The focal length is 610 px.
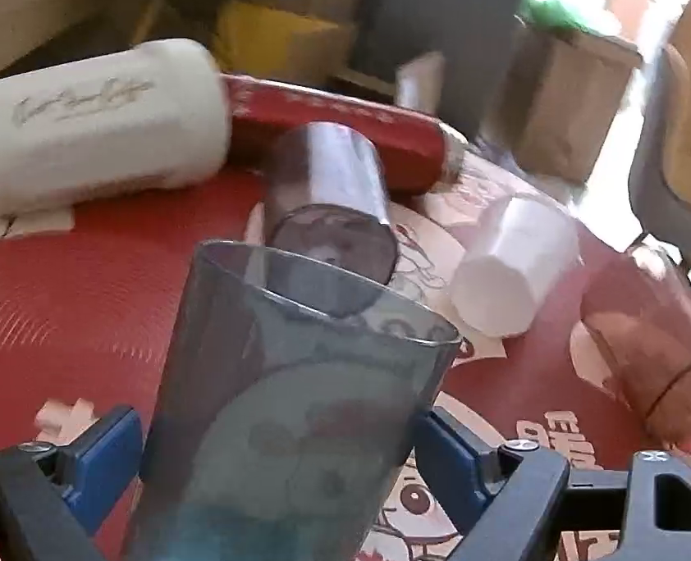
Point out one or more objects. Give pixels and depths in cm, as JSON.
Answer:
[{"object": "grey cup", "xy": [286, 438], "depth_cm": 11.7}]

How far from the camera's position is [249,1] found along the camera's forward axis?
5.207ft

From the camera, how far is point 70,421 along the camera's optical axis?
0.20 metres

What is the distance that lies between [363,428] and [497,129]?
2.04 m

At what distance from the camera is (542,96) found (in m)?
1.80

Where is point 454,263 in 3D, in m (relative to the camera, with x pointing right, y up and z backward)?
(0.068, 0.010, -0.378)

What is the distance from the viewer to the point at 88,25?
5.215ft

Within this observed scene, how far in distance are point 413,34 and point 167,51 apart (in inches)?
57.44

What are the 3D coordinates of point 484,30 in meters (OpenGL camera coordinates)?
(0.410, 0.706, -1.621)

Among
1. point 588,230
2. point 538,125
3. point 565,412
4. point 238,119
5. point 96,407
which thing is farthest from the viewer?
point 538,125

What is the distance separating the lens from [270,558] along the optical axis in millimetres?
123

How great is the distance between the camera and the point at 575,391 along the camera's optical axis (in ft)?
0.99

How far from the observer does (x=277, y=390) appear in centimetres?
11.6

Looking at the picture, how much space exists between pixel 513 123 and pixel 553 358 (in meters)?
1.77

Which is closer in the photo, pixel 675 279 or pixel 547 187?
pixel 675 279

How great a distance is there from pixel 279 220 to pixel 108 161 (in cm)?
9.9

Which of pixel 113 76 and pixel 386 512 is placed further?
pixel 113 76

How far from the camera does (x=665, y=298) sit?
288 mm
